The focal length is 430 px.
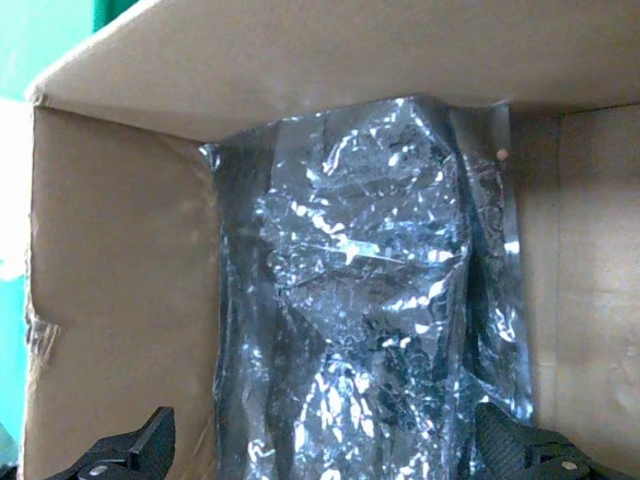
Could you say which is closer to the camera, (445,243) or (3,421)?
(445,243)

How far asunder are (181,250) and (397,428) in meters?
0.153

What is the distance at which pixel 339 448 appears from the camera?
0.198 m

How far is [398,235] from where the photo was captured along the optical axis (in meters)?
0.194

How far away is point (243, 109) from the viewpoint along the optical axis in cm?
20.3

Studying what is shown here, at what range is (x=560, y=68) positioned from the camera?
0.149 meters

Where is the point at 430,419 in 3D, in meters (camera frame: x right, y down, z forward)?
(0.047, 0.076, 0.182)

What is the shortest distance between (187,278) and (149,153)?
7.5cm

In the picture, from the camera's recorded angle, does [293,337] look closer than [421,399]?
No

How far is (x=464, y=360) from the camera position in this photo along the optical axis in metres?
0.191

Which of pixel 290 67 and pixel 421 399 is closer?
pixel 290 67

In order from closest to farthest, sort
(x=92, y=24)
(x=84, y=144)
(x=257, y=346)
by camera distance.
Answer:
(x=84, y=144)
(x=257, y=346)
(x=92, y=24)

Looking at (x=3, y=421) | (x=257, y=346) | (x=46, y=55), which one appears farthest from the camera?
(x=3, y=421)

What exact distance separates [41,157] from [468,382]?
219mm

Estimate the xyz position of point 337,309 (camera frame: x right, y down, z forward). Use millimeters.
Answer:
(8, 33, 205)

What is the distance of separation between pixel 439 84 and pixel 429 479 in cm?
16.2

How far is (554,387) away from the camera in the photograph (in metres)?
0.196

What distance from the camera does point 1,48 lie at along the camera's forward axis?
2.978 feet

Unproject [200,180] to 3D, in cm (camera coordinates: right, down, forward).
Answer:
(-7.4, -3.6, 26.3)

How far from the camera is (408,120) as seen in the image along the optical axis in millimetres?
182

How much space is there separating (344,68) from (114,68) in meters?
0.086

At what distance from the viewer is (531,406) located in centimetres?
19.1

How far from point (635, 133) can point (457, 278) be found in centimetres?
9.4
